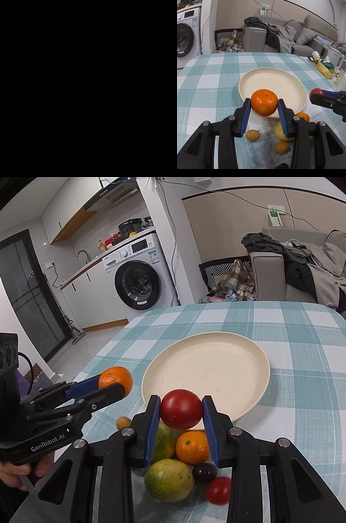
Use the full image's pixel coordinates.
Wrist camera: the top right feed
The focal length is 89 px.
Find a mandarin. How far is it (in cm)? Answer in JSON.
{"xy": [264, 101], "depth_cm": 11.5}
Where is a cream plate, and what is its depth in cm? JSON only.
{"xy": [300, 88], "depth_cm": 30.9}
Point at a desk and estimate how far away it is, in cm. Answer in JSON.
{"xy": [201, 88], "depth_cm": 26.0}
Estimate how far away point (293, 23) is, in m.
1.426
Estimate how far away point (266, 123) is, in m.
0.211
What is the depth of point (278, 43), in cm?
119.0
